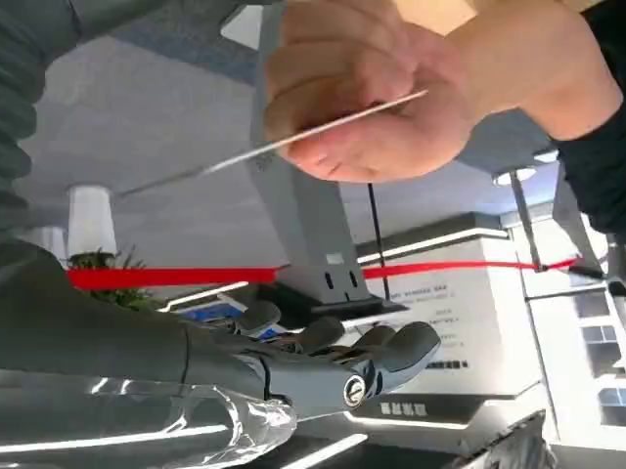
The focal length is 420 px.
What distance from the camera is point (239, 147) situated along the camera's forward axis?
245.2cm

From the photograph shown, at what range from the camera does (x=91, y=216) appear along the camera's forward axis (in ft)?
8.574

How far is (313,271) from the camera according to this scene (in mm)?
1146

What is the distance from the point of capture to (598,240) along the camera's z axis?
3.363m
